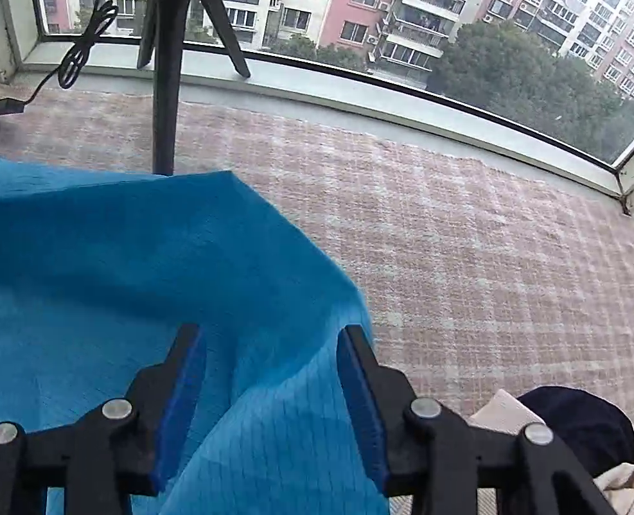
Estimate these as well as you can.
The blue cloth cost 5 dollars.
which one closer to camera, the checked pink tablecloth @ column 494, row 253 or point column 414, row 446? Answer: point column 414, row 446
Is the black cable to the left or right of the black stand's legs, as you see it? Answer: Left
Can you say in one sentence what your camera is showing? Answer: My gripper is held over a blue cloth beside a pale pink checked cloth, with a window looking out on apartment buildings behind.
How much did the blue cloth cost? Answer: 5 dollars
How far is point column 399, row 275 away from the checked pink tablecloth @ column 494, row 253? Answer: 0.116 metres
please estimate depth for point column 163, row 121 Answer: 0.254 metres
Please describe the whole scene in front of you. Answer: Two black gripper fingers with blue inner pads reach in from the bottom, over a bright blue cloth that lies next to a pinkish checked cloth. Black legs of a stand and a coiled black cable are near the window, and some dark and beige fabric is at the lower right. Outside the window there are trees and apartment buildings.
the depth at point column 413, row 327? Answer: 0.295 metres
